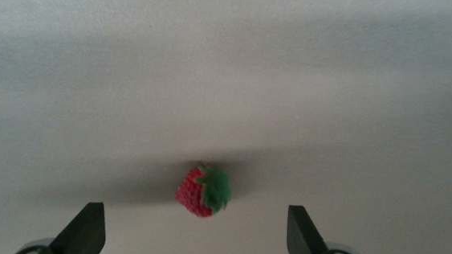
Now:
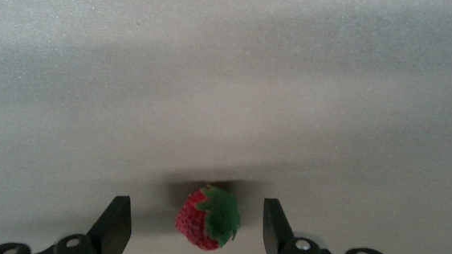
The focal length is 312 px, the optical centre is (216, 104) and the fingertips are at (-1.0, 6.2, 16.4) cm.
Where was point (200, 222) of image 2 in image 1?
[197, 193]
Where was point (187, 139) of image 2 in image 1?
[187, 124]
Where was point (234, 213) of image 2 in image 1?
[226, 187]
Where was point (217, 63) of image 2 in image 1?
[216, 62]
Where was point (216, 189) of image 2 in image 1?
[211, 167]
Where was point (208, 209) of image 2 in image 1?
[204, 183]
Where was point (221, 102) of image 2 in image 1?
[218, 94]
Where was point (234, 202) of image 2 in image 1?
[225, 178]
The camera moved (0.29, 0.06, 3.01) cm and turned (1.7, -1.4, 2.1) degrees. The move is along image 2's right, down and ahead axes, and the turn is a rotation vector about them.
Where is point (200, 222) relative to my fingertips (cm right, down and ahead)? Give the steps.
In image 1: (197, 193)
Lens distortion: small, but there's too little parallax to triangulate reliably
Depth by eye ≈ 15.3 cm
Right of the camera = (x - centre x) · depth / focal length = (200 - 216) · 15.3 / 312 = -0.8 cm
Down from the camera = (y - centre y) · depth / focal length = (222 - 104) · 15.3 / 312 = 5.8 cm
From the fingertips = (right, down, depth) - fingertips = (-0.8, 5.8, 15.3) - (-1.0, 6.2, 16.4) = (0.2, -0.4, -1.1) cm
Between the fingers? yes
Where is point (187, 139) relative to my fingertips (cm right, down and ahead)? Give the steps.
In image 1: (187, 124)
Lens distortion: small, but there's too little parallax to triangulate reliably
Depth by eye ≈ 16.9 cm
Right of the camera = (x - centre x) · depth / focal length = (187 - 216) · 16.9 / 312 = -1.6 cm
Down from the camera = (y - centre y) · depth / focal length = (139 - 104) · 16.9 / 312 = 1.9 cm
From the fingertips = (right, down, depth) - fingertips = (-1.6, 1.9, 16.9) - (-1.0, 6.2, 16.4) = (-0.6, -4.3, 0.5) cm
Between the fingers? no
